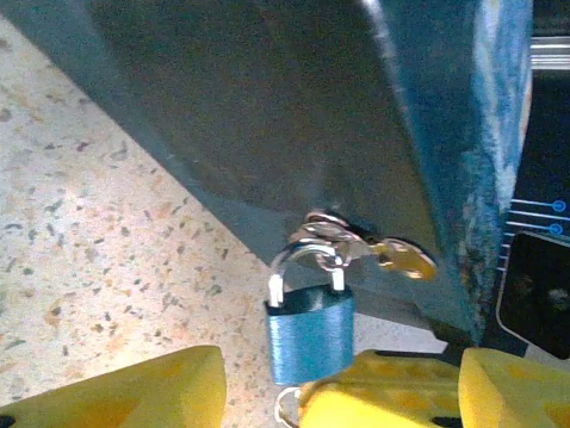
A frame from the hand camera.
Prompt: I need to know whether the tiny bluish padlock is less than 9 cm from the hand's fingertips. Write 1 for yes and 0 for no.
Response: 1

